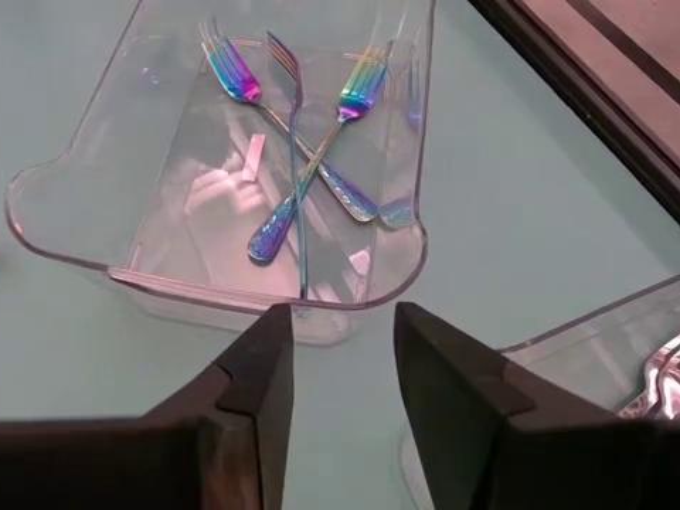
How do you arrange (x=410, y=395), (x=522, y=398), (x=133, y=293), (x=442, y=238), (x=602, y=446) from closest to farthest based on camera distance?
(x=602, y=446)
(x=522, y=398)
(x=410, y=395)
(x=133, y=293)
(x=442, y=238)

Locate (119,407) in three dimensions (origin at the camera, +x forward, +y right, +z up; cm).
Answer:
(23.6, -11.9, -8.2)

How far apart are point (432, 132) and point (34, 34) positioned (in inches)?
12.68

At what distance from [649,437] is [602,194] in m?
0.325

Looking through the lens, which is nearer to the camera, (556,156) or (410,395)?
(410,395)

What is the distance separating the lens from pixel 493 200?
1.033 feet

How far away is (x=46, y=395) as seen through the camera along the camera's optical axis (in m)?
0.234

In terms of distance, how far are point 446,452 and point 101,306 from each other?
240 mm

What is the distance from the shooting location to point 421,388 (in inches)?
3.48

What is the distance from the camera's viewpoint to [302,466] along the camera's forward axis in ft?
0.768

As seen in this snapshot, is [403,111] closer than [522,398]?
No

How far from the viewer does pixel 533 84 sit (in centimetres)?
36.2

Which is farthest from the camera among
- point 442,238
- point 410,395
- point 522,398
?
point 442,238

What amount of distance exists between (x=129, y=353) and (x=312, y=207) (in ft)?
0.462

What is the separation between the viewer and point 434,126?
0.338 m

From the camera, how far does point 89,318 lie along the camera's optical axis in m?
0.255

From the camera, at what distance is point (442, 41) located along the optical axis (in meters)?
0.375

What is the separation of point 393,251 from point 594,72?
217mm

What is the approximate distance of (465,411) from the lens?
7.2 cm

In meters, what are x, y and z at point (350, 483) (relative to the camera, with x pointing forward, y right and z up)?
(0.233, 0.005, -0.116)

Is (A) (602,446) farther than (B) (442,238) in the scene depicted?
No

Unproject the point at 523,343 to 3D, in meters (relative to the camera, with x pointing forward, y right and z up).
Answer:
(0.274, 0.104, -0.051)

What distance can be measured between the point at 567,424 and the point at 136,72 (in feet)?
1.206
